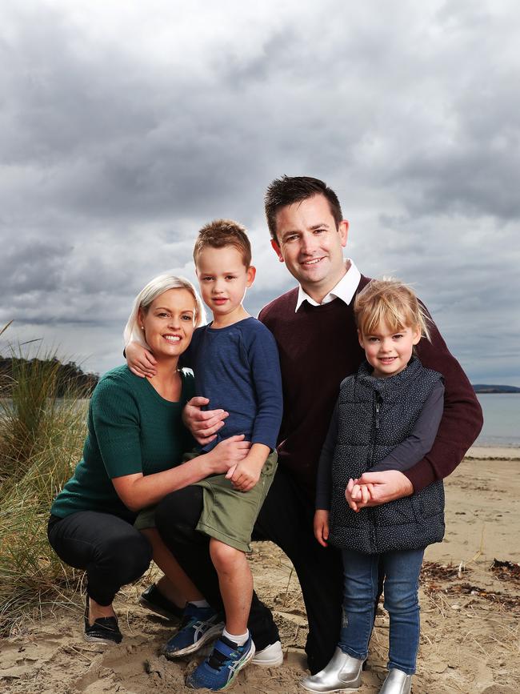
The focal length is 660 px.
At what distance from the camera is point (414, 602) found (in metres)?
2.74

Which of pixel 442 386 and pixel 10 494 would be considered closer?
pixel 442 386

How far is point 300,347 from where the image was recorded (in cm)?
310

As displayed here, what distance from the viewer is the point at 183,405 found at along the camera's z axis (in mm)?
3012

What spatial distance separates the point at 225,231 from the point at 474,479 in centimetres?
663

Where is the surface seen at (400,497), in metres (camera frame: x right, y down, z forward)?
(0.57, 0.61, 2.68)

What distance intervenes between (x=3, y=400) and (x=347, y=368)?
3.87 meters

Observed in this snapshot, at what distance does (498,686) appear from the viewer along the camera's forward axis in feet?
9.96

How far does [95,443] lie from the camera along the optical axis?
9.96 ft

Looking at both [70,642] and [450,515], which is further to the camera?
[450,515]

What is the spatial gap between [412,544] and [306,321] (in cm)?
112

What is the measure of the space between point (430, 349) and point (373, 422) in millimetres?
461

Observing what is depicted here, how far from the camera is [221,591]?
272 centimetres

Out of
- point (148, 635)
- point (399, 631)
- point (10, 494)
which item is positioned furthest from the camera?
point (10, 494)

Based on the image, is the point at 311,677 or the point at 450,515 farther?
the point at 450,515

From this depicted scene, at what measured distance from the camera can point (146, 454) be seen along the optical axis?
2920mm

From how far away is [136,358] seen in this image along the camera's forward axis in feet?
9.55

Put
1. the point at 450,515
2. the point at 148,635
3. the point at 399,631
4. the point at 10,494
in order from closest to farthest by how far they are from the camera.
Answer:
the point at 399,631 < the point at 148,635 < the point at 10,494 < the point at 450,515

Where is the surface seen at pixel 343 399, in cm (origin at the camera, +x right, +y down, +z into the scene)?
(36, 22, 284)

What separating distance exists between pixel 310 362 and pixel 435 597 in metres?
2.05

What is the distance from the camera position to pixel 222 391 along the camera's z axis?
2826 mm

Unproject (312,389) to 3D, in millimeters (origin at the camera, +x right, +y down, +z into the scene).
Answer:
(243, 197, 3053)

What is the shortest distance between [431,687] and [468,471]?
6638mm
